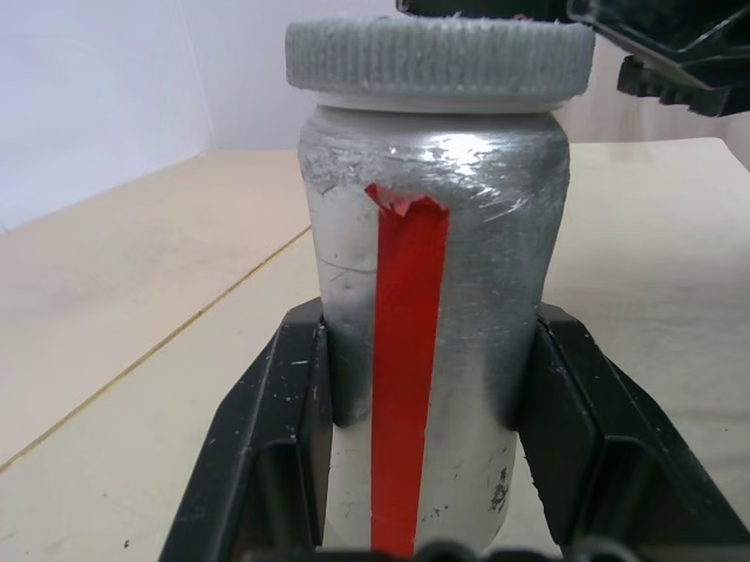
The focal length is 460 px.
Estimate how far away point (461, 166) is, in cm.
6.0
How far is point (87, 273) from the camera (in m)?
0.39
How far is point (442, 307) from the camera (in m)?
0.07
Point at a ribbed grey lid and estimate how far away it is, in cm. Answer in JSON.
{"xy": [440, 56], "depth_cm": 5.6}
